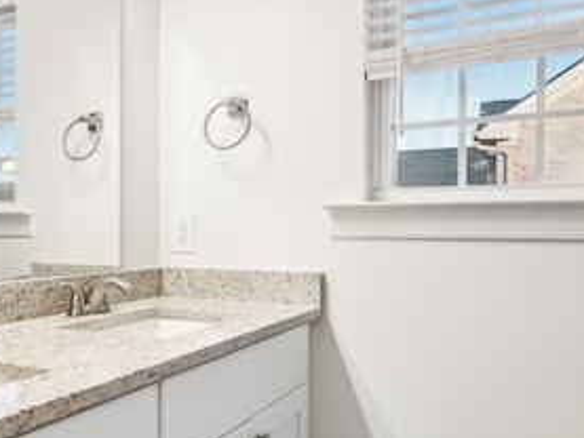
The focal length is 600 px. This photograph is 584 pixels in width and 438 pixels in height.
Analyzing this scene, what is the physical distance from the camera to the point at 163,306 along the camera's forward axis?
1750mm

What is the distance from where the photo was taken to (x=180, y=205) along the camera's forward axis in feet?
6.40

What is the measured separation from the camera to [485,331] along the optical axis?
63.8 inches

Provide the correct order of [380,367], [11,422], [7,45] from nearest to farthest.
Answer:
[11,422]
[7,45]
[380,367]

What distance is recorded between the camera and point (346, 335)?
1.74 m

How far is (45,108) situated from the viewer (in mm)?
1547

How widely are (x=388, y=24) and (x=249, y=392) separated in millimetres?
1067

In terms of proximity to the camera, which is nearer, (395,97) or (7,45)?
(7,45)

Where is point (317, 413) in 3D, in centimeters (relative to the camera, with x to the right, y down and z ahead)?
(6, 57, 177)

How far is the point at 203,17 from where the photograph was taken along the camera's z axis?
1.94 meters

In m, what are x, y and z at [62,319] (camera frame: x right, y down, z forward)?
(-0.60, 0.26, 1.48)

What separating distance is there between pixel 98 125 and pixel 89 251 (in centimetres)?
38

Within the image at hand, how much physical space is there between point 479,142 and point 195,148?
84 centimetres

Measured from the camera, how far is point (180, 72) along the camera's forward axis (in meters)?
1.97

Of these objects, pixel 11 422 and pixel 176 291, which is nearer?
pixel 11 422

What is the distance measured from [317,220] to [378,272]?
9.0 inches

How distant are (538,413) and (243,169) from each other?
1033 millimetres

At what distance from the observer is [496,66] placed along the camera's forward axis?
171 centimetres

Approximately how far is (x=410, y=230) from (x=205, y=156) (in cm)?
68

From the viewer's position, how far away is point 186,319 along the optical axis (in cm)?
169

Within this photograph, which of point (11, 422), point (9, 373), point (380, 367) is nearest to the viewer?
point (11, 422)

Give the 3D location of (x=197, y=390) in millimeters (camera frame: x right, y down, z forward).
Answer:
(-189, 335, 1142)

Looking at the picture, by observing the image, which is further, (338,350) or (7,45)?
(338,350)
